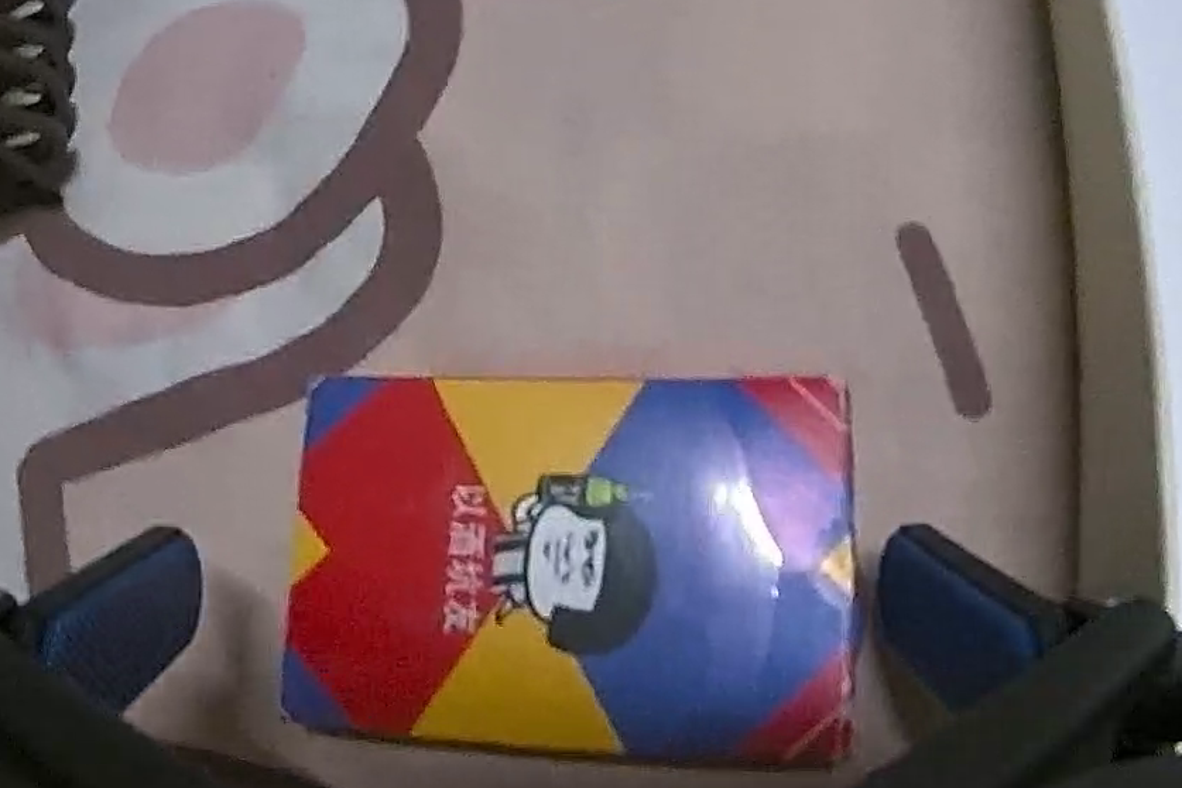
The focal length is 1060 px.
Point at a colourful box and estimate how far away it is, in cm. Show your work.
Position in the image: (578, 566)
Endpoints: (568, 751), (569, 379)
Apparent size = √((569 - 568)² + (751 - 379)²) = 372 px
Real size ≈ 5.8 cm
Depth = focal length × real size / apparent size = 1060 × 5.8 / 372 = 16.5 cm
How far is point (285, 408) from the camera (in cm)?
19.0
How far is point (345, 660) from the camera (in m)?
0.158
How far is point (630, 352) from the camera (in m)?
0.182
